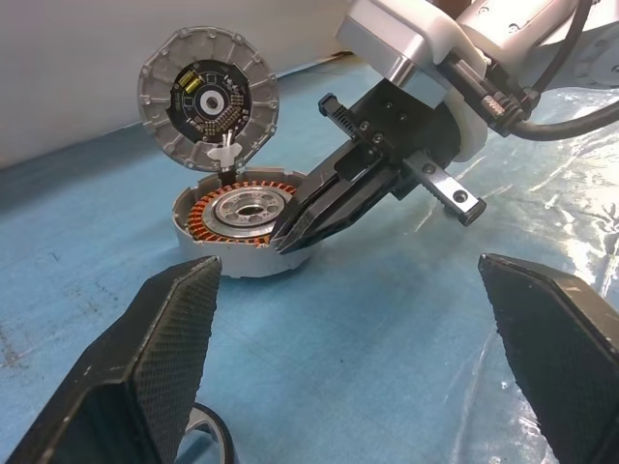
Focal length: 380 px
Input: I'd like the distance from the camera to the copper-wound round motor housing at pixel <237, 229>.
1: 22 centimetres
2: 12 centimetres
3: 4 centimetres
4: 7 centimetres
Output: 1: 22 centimetres
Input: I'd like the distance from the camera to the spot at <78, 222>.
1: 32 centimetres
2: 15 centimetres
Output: 1: 32 centimetres
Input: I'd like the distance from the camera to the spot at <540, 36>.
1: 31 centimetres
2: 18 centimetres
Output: 2: 18 centimetres
